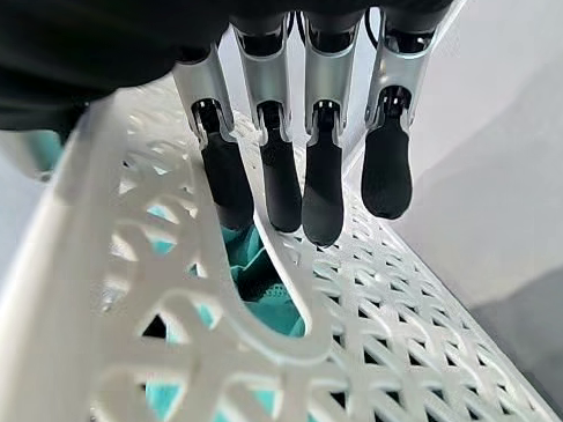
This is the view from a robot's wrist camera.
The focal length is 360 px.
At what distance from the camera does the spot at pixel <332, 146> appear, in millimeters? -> 129 mm
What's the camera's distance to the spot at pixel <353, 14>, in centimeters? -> 8.6 cm
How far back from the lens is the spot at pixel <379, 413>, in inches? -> 2.7 in
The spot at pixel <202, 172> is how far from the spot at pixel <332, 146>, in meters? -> 0.052 m
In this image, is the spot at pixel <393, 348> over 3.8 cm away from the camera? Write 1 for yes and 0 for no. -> 1
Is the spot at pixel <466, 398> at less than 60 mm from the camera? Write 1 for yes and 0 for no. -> 0
